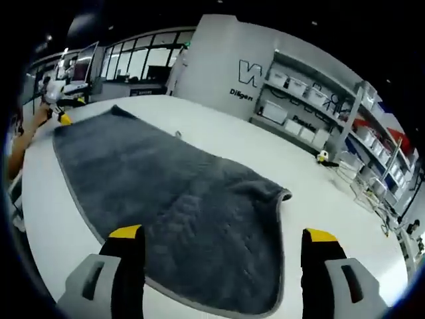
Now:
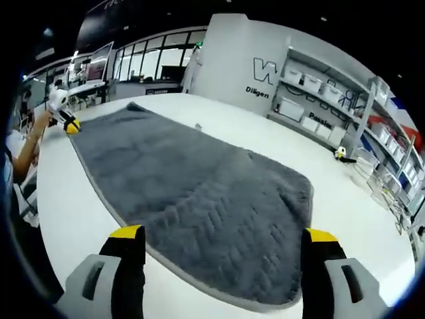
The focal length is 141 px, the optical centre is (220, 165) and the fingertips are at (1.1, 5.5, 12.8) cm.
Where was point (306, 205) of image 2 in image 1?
[277, 216]
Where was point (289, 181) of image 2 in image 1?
[263, 191]
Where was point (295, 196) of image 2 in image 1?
[267, 206]
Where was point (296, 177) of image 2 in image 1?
[270, 185]
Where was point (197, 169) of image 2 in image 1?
[175, 181]
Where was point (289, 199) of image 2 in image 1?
[262, 209]
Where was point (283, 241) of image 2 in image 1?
[258, 252]
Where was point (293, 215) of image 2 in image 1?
[265, 226]
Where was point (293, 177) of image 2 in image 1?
[267, 185]
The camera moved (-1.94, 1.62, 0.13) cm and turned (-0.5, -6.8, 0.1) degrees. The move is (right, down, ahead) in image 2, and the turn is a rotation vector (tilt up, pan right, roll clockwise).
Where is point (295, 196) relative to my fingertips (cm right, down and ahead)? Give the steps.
In image 1: (267, 206)
Lens distortion: too large to triangulate
Depth ≈ 24.9 cm
Right of the camera ≈ 15.0 cm
Down from the camera ≈ 6.2 cm
From the fingertips = (right, down, depth) - fingertips = (15.0, 6.2, 24.9) - (1.1, 5.5, 12.8) = (13.9, 0.7, 12.1) cm
If I closed now, would that point be between the fingertips? no
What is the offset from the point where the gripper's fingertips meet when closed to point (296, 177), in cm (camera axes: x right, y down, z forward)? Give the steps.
In image 1: (270, 185)
Lens distortion: too large to triangulate
Depth ≈ 31.1 cm
Right of the camera ≈ 18.8 cm
Down from the camera ≈ 3.0 cm
From the fingertips = (right, down, depth) - fingertips = (18.8, 3.0, 31.1) - (1.1, 5.5, 12.8) = (17.7, -2.5, 18.3) cm
If I closed now, would that point be between the fingertips? no
